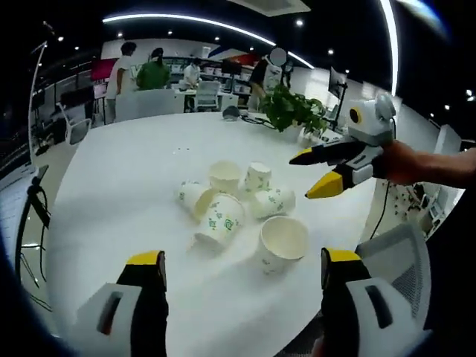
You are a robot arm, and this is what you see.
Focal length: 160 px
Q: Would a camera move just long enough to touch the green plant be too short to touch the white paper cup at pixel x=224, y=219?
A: no
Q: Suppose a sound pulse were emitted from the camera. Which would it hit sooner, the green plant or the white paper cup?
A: the white paper cup
